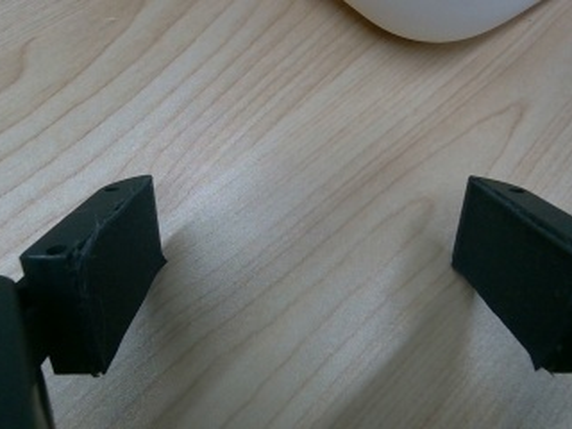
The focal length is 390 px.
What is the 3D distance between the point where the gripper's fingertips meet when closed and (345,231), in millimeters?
16

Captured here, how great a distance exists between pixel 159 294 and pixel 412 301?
6.7 centimetres

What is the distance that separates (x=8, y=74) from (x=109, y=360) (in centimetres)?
11.3

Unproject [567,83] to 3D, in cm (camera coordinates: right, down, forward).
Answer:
(9.7, -4.5, 13.4)

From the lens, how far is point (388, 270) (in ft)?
0.350

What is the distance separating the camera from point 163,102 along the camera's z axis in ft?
0.416

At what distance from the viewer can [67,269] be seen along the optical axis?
0.063 meters

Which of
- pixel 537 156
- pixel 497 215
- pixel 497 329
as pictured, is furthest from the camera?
pixel 537 156

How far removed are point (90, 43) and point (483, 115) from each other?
137 mm

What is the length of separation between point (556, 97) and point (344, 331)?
10.9 cm

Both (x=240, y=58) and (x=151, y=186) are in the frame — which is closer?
(x=151, y=186)

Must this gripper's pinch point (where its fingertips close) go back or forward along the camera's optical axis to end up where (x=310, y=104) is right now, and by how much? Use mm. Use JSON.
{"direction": "forward", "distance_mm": 20}

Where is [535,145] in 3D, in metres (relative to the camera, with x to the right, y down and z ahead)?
(0.080, -0.022, 0.123)

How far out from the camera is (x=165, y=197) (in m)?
0.114

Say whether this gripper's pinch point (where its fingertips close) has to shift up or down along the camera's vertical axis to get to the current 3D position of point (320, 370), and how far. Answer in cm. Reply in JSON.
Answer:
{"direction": "down", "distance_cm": 4.4}

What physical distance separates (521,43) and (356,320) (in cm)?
11.9

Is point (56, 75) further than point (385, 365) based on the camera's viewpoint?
Yes

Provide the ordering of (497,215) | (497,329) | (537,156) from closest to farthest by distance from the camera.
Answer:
(497,215), (497,329), (537,156)

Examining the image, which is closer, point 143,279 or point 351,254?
point 143,279

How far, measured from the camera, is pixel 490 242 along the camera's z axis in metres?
0.083

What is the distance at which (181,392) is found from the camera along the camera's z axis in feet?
0.308

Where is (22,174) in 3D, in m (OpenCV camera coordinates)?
(-0.080, -0.012, 0.116)

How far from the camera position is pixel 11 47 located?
0.135 metres

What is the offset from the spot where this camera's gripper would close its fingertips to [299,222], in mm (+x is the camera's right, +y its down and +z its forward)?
(0, 7, 4)

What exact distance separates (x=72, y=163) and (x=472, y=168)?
12.3 centimetres

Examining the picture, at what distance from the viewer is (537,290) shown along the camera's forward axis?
0.233 feet

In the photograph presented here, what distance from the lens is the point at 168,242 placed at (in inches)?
4.28
